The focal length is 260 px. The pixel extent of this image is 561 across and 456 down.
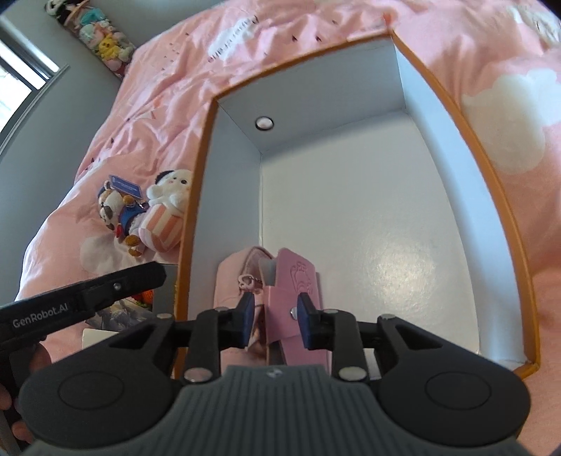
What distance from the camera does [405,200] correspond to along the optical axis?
246 mm

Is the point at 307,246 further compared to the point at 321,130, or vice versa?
the point at 321,130

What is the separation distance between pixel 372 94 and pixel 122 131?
1.656ft

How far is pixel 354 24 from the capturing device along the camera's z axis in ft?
1.223

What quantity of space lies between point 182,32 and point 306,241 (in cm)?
100.9

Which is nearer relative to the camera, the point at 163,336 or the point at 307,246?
the point at 163,336

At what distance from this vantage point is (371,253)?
0.243 meters

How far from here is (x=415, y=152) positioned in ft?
0.843

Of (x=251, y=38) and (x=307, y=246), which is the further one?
(x=251, y=38)

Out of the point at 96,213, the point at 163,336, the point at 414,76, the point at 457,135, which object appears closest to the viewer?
the point at 163,336

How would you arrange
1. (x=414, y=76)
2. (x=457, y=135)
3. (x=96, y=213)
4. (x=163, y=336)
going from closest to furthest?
(x=163, y=336) → (x=457, y=135) → (x=414, y=76) → (x=96, y=213)

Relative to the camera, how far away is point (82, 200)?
35.3cm

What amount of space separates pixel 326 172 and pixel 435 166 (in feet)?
0.421

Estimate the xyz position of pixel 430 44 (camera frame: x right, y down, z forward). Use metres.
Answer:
(0.188, -0.235, 0.213)

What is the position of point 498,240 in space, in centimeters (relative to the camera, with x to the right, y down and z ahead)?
(13.6, 0.2, 11.8)

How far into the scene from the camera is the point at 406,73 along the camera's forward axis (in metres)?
0.211

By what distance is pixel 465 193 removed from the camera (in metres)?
0.169

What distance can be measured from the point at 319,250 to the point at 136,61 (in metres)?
1.111

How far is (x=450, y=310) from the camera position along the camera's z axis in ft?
0.614

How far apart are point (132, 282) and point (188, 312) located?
0.156ft

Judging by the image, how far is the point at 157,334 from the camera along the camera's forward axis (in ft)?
0.246

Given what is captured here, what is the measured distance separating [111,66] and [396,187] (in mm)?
2195

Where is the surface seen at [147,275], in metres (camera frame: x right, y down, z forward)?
(-0.082, 0.025, 0.153)
